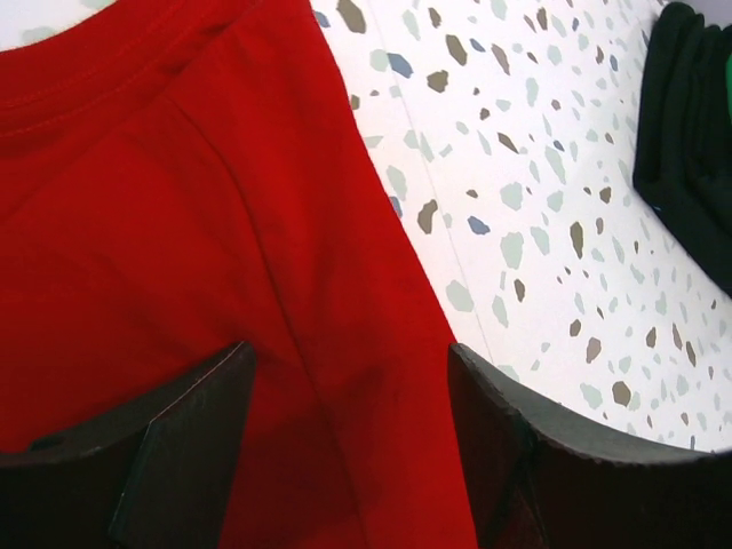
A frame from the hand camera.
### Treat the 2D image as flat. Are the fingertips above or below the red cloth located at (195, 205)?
Below.

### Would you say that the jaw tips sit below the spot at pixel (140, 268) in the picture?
Yes.

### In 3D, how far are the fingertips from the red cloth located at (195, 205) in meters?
0.07 m.

